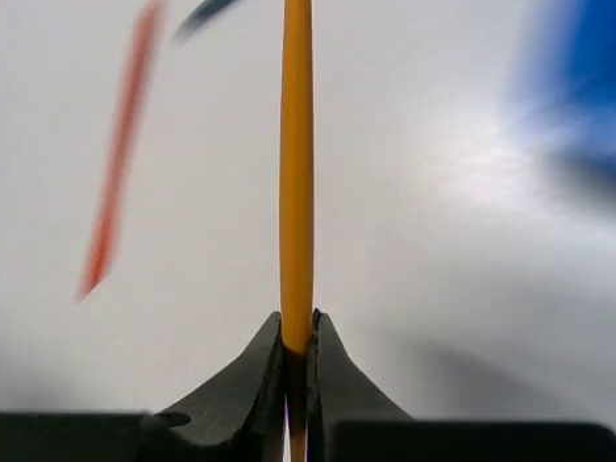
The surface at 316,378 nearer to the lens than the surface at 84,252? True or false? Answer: True
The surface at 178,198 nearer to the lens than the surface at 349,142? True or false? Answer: False
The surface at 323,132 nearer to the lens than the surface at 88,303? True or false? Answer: True
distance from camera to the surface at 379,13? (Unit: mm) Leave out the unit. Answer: 253
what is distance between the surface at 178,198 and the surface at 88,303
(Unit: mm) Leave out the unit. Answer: 102
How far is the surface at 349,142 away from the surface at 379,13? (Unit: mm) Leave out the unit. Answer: 62
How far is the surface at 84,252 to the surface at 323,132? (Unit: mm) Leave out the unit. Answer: 186
